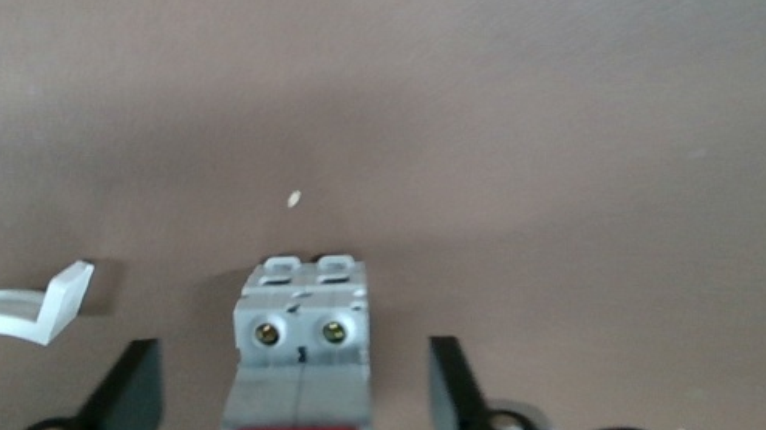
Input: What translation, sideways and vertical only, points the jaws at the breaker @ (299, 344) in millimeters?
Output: Right 2 mm, then up 6 mm.
